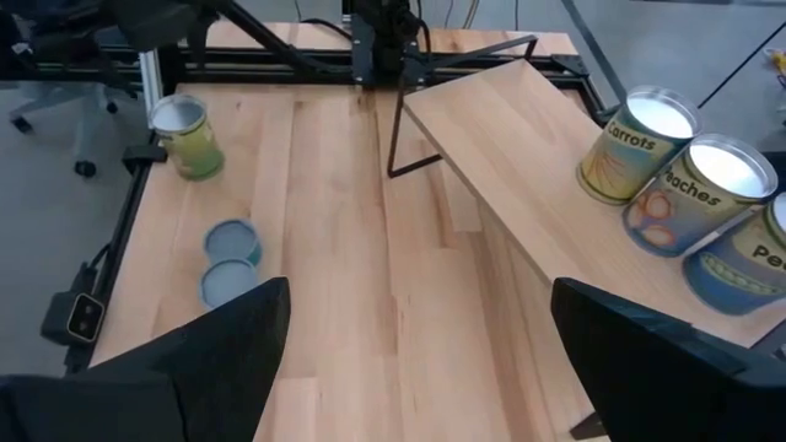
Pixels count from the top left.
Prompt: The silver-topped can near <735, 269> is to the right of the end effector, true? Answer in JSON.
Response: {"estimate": true}

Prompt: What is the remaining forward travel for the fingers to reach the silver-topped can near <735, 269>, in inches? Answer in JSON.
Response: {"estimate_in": 7.8}

